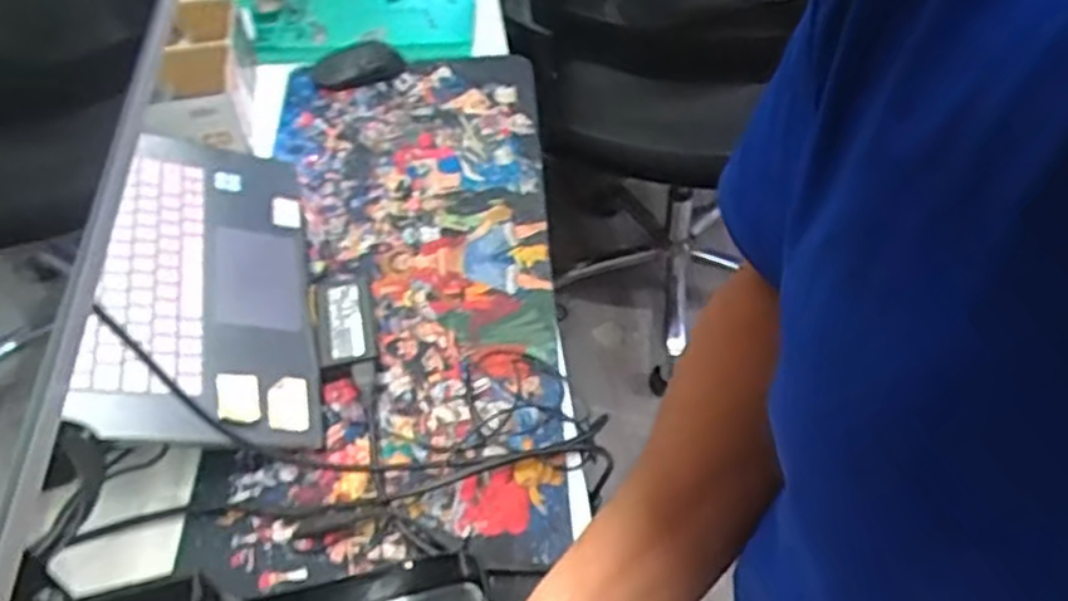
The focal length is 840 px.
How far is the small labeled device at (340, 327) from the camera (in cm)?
75.8
